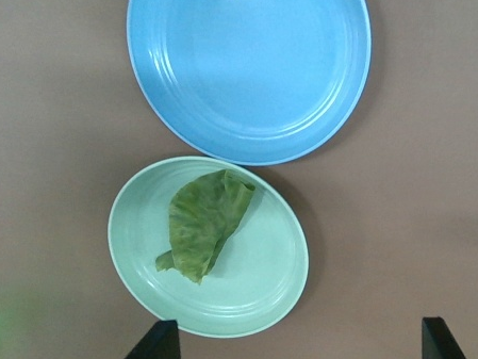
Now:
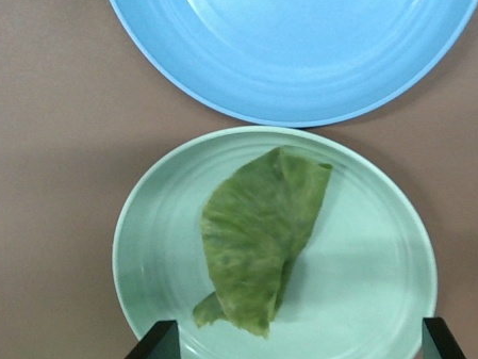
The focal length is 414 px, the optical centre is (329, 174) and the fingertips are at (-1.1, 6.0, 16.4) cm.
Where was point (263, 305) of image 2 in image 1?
[200, 264]
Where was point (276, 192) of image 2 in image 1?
[220, 196]
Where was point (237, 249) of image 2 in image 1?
[190, 227]
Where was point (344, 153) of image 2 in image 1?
[263, 184]
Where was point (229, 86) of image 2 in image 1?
[199, 129]
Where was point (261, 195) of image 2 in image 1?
[210, 196]
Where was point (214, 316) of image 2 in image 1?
[168, 266]
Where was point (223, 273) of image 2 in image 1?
[178, 240]
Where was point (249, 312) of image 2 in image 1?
[190, 267]
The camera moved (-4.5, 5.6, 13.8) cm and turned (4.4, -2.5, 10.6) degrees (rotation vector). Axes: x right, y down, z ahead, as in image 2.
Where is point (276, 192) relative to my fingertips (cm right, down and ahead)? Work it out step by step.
Match in image 1: (220, 196)
Lens distortion: small
Without the rotation = (220, 196) rotated by (-4.4, 2.5, -10.6) degrees = (247, 246)
Parallax in y = 246 - 192 = 54 px
Pixels from centre = 246 - 174 = 72 px
Depth = (focal length * move down - pixels from centre * move ahead) / parallax = (414 * 5.6 - 72 * 13.8) / 54 = (2318.4 - 993.6) / 54 = 1324.8 / 54 = 24.5 cm
Right of the camera = (x - centre x) * depth / focal length = (276 - 329) * 24.5 / 414 = -3.1 cm
Down from the camera = (y - centre y) * depth / focal length = (192 - 174) * 24.5 / 414 = 1.1 cm
Offset = (right, down, depth) - fingertips = (-3.1, 1.1, 24.5) - (-1.1, 6.0, 16.4) = (-2.0, -4.9, 8.1) cm
Would the fingertips close on that exact spot? no
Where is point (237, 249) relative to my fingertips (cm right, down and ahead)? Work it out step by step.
Match in image 1: (190, 227)
Lens distortion: small
Without the rotation = (190, 227) rotated by (-4.4, 2.5, -10.6) degrees = (223, 282)
Parallax in y = 282 - 249 = 33 px
Pixels from centre = 282 - 174 = 108 px
Depth = (focal length * move down - pixels from centre * move ahead) / parallax = (414 * 5.6 - 108 * 13.8) / 33 = (2318.4 - 1490.4) / 33 = 828 / 33 = 25.1 cm
Right of the camera = (x - centre x) * depth / focal length = (237 - 329) * 25.1 / 414 = -5.6 cm
Down from the camera = (y - centre y) * depth / focal length = (249 - 174) * 25.1 / 414 = 4.5 cm
Offset = (right, down, depth) - fingertips = (-5.6, 4.5, 25.1) - (-1.1, 6.0, 16.4) = (-4.5, -1.5, 8.7) cm
Would the fingertips close on that exact spot? no
